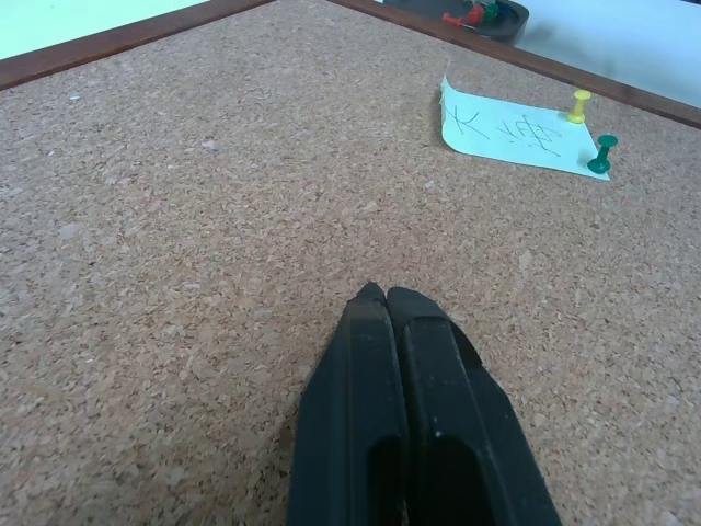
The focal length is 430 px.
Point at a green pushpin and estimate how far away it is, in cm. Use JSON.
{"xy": [599, 164], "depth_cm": 16.2}
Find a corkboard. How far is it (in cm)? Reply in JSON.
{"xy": [244, 167], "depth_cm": 13.9}
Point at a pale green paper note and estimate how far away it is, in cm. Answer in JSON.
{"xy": [483, 126], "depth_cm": 17.6}
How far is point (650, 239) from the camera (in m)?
0.139
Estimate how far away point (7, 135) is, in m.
0.135
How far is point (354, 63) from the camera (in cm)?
20.2
